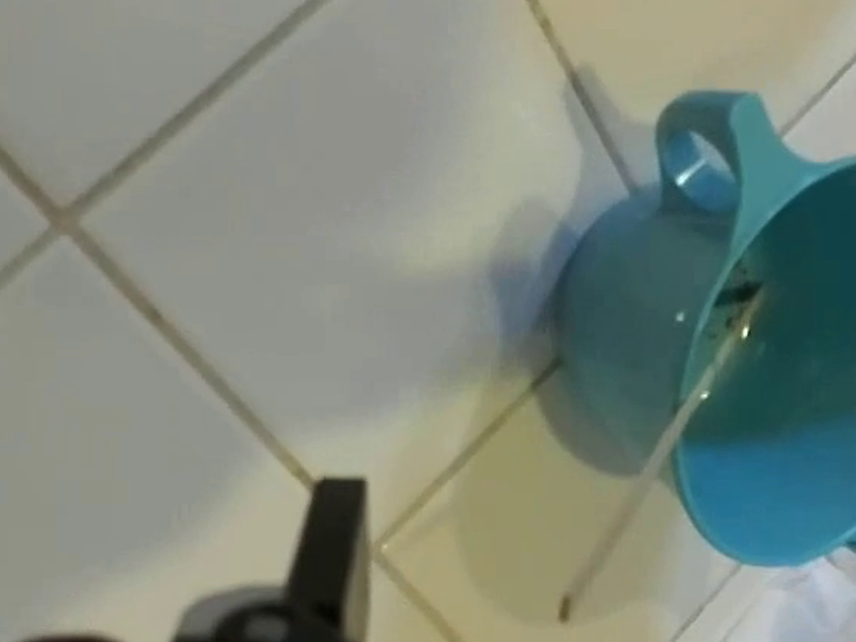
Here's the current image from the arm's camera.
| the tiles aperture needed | 10 centimeters |
